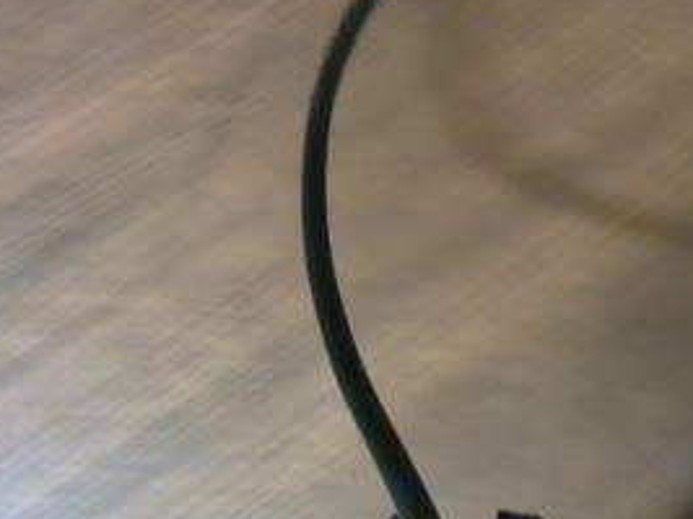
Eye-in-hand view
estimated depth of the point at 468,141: 0.15 m
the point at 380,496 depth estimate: 0.14 m
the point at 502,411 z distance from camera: 0.14 m
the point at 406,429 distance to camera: 0.14 m
